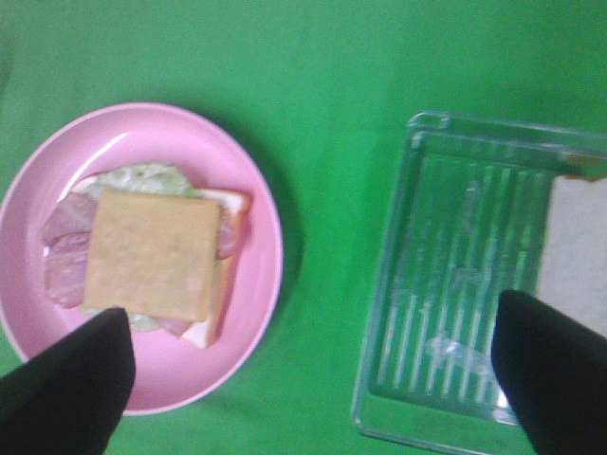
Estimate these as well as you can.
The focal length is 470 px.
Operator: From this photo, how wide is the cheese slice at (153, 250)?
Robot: roughly 8.7 cm
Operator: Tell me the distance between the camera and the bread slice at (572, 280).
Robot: roughly 29.3 cm
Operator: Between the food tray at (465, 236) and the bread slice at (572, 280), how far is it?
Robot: roughly 6.9 cm
